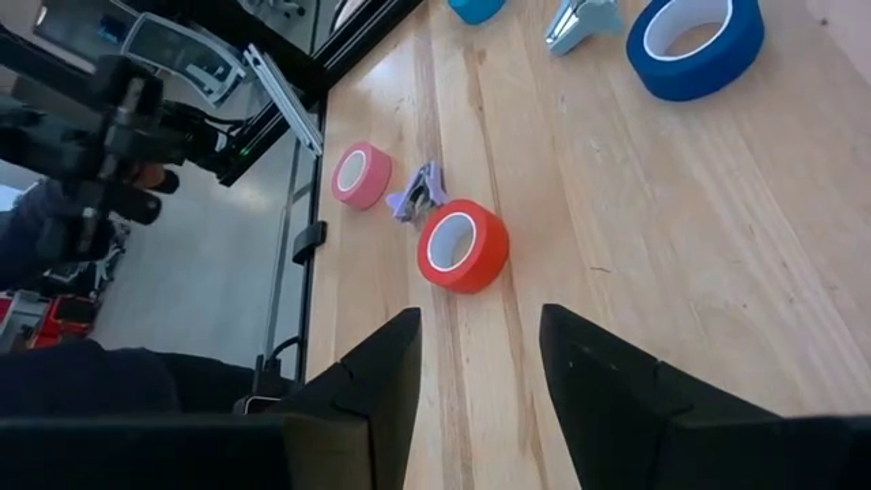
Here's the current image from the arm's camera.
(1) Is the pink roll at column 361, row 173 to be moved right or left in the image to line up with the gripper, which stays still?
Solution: right
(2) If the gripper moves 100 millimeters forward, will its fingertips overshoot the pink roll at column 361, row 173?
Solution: No.
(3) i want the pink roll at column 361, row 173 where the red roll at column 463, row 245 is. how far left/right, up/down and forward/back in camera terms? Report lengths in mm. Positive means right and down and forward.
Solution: +88, +67, -107
